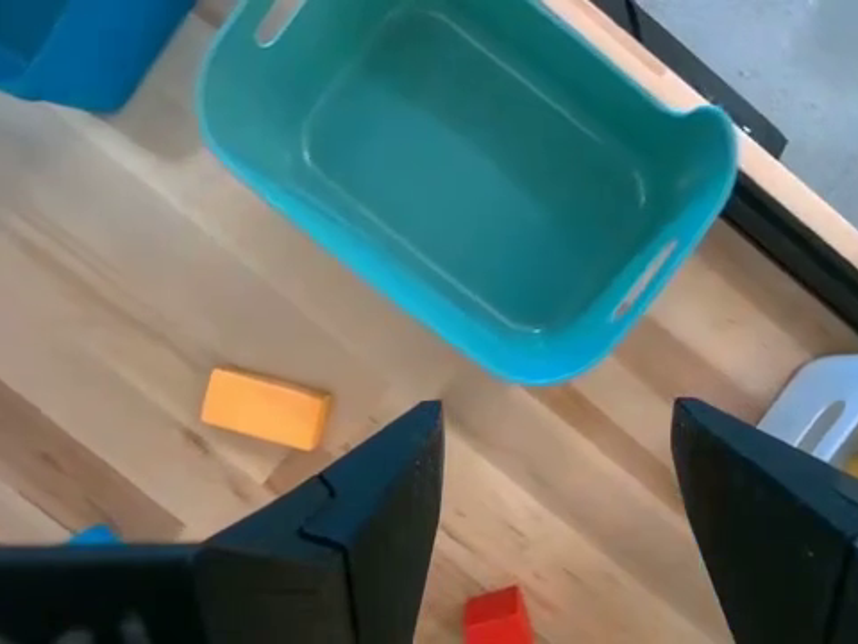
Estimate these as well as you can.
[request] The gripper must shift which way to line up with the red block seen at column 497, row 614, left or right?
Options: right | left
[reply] left
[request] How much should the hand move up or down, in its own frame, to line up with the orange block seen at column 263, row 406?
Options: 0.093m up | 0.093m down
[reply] 0.093m down
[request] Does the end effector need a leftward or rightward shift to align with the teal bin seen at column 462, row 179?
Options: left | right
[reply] left
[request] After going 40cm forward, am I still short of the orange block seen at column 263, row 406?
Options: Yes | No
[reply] No
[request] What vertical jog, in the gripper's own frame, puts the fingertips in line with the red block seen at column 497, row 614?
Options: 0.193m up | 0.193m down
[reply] 0.193m down
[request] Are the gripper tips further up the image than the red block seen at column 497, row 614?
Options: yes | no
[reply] yes
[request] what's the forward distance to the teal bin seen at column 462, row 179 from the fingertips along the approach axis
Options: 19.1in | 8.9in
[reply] 8.9in
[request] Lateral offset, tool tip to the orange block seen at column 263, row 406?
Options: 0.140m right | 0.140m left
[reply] 0.140m left
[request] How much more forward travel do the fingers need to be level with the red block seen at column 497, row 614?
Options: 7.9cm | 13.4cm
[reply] 13.4cm
